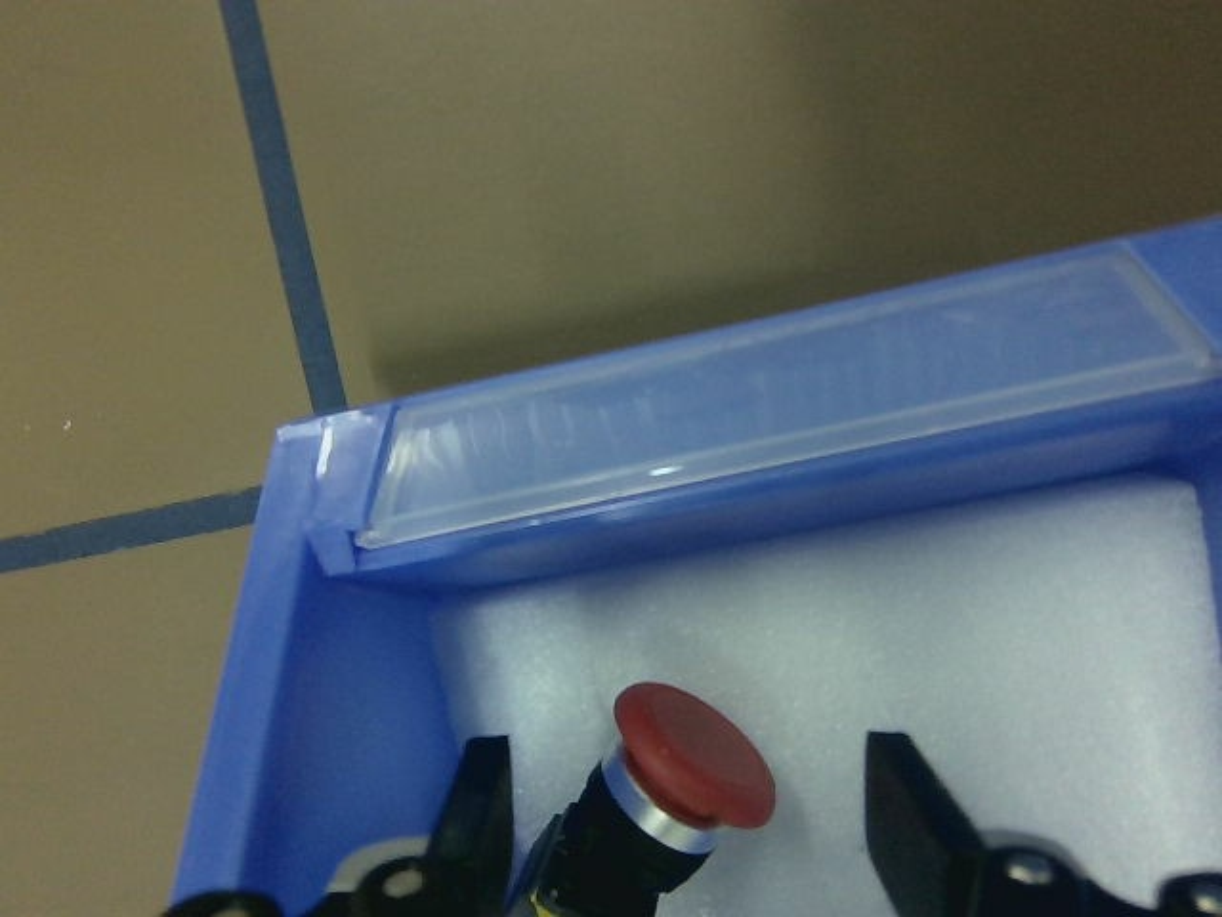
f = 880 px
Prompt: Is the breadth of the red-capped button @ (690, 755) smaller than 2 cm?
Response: no

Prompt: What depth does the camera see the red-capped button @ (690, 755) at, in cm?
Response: about 17.7 cm

